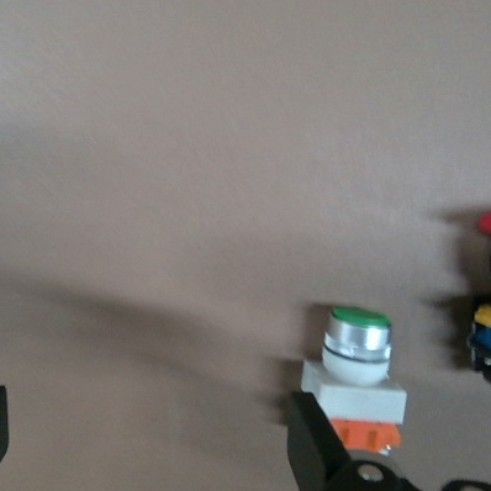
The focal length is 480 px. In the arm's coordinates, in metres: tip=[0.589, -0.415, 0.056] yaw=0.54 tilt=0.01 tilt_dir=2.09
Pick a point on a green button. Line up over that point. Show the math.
Green button: at (354, 316)
Where the gripper would land: (157, 359)
Error right in the image ≈ 0.087 m
Error up in the image ≈ 0.023 m
Image right, in the arm's axes = (cos(yaw), sin(yaw)) = (cos(0.54), sin(0.54)) = (0.858, 0.514)
Image up, in the arm's axes = (-sin(yaw), cos(yaw)) = (-0.514, 0.858)
Move = error right × image right + error up × image up = 0.087 × (0.858, 0.514) + 0.023 × (-0.514, 0.858) = (0.063, 0.064) m
New position = tip + move = (0.589, -0.415) + (0.063, 0.064) = (0.652, -0.351) m
Length of the move = √(0.063² + 0.064²) = 0.090 m
Lined up before the move (within 0.02 m)? 0.090 ≥ 0.02, so no
